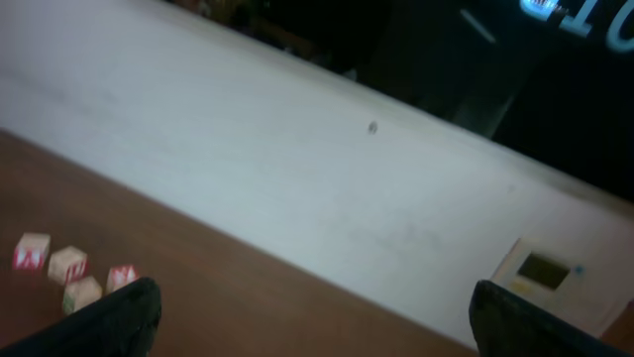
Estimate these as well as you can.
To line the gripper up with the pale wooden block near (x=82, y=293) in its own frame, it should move 29 centimeters to the left and 23 centimeters down.
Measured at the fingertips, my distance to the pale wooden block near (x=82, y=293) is 44 centimeters.
